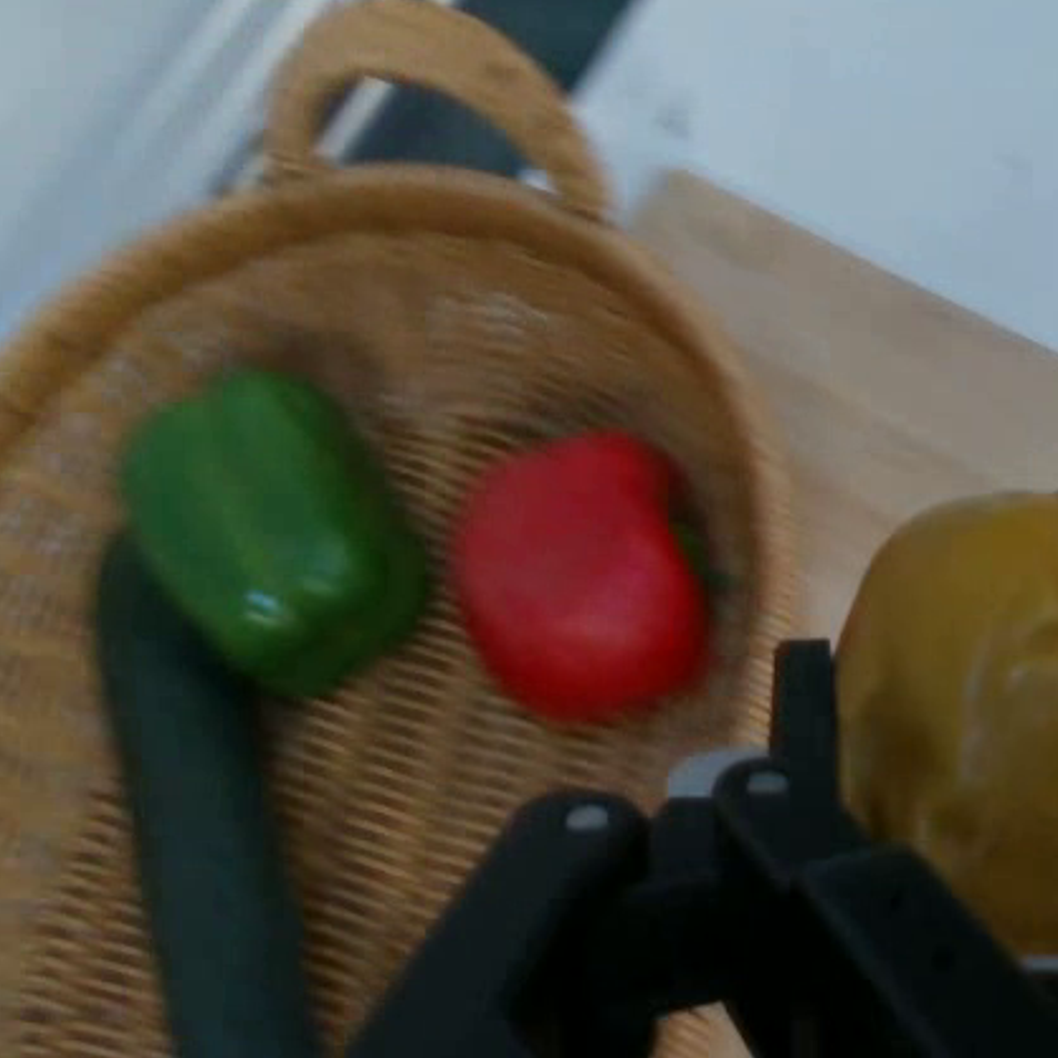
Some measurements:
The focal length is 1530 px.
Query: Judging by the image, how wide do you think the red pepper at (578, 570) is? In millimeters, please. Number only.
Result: 61
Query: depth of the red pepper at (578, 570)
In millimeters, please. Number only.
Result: 392
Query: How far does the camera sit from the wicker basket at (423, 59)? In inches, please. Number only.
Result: 16.3
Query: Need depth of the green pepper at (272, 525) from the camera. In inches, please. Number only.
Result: 17.1
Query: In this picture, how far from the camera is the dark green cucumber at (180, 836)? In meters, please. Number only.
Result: 0.428
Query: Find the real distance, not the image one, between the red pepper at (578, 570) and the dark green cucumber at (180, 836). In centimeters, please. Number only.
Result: 14.2
